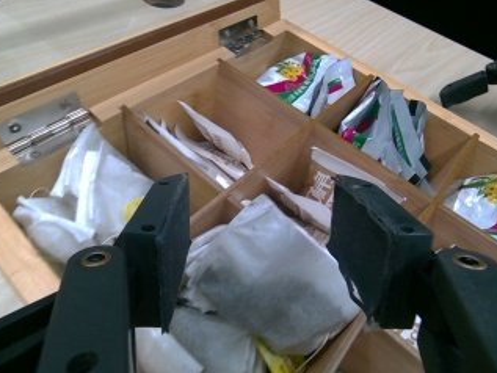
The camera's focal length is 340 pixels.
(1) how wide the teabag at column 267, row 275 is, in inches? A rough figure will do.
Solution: Best guess: 2 in.
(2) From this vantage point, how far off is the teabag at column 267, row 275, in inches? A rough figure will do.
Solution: Depth: 4 in.
